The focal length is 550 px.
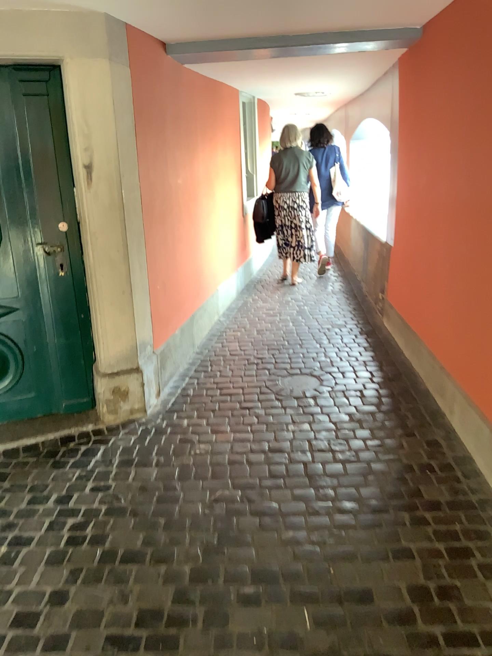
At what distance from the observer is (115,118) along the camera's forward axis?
2.75 metres

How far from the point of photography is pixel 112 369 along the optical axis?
2975 millimetres

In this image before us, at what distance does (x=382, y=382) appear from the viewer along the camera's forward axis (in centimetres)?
343

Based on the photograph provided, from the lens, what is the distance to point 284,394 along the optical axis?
3.32m

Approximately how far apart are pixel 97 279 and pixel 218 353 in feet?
4.62

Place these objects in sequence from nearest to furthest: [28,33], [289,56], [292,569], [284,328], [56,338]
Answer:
[292,569], [28,33], [56,338], [289,56], [284,328]

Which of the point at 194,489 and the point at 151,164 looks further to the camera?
the point at 151,164

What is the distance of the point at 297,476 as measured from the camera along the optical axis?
2.51 meters

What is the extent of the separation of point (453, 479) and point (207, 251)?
2667 millimetres

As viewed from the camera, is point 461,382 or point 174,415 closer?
point 461,382

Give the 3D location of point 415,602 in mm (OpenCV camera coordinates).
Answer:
(560, 926, 1802)

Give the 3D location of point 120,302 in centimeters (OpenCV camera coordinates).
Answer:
(-67, -10, 296)

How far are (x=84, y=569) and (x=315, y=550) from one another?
2.81 feet

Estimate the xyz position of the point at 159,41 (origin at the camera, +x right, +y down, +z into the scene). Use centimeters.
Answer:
(-49, -158, 310)

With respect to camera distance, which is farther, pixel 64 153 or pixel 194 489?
pixel 64 153

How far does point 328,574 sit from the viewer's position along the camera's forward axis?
194cm

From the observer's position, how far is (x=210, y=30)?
3025mm

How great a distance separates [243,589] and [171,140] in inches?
104

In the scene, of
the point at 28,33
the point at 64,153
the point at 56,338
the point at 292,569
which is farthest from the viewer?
the point at 56,338

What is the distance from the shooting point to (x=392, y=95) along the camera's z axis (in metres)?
4.73

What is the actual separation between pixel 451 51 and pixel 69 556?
2.87m

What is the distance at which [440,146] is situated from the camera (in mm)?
2955

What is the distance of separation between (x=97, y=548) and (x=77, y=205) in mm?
1578
